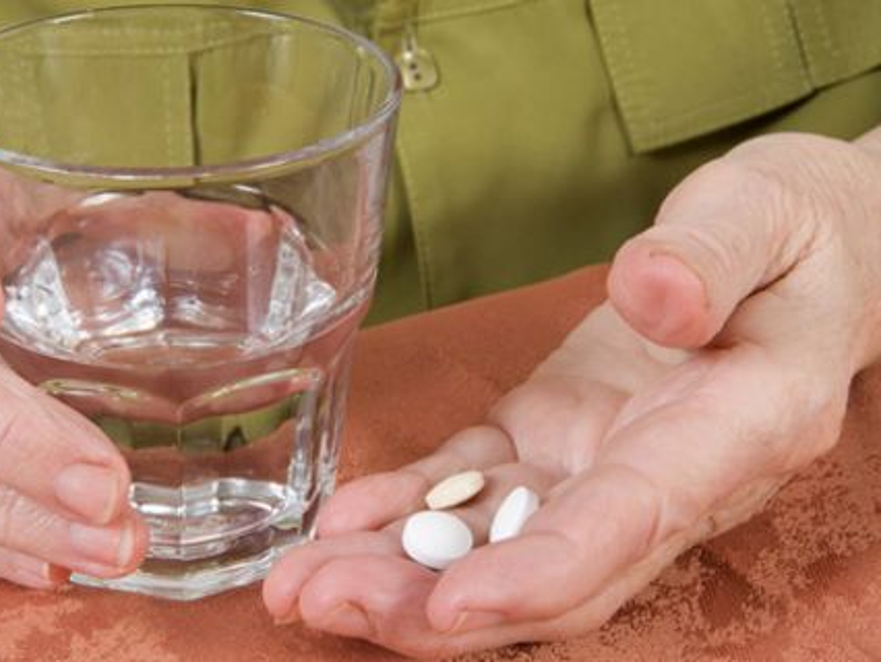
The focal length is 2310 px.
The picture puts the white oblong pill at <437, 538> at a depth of 17 inches.
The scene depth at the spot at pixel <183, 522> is 18 inches.
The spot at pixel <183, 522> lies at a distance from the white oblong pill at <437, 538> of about 2 inches.
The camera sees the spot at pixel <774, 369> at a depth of 18 inches.
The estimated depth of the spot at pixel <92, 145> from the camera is 18 inches.
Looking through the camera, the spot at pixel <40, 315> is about 18 inches away.
